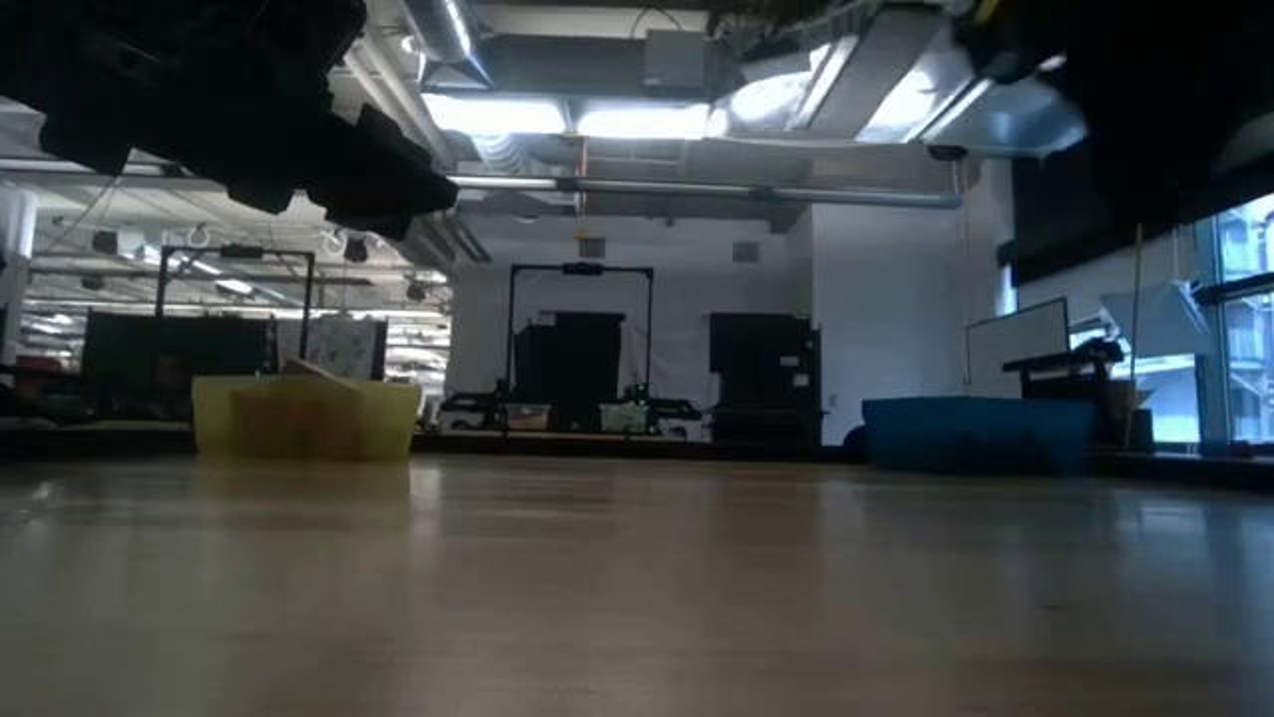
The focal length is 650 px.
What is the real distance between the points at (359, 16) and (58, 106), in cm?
14.2
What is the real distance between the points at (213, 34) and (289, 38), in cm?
3.2
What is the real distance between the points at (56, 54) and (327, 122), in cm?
7.9
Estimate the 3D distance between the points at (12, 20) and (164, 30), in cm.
13.9
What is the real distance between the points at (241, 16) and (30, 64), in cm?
8.7
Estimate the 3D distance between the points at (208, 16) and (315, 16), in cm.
4.3
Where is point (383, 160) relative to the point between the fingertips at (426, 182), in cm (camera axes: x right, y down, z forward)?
-1.2, -0.4, -1.7
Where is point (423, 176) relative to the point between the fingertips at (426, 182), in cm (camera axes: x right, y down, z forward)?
-0.8, -0.8, 1.8
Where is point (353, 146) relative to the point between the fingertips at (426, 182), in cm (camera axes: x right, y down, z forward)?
-2.3, -0.9, -1.7
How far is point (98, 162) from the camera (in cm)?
33.7
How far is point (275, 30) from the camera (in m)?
0.290
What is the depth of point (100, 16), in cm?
22.5
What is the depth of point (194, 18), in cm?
32.2
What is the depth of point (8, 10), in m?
0.303
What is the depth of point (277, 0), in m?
0.282
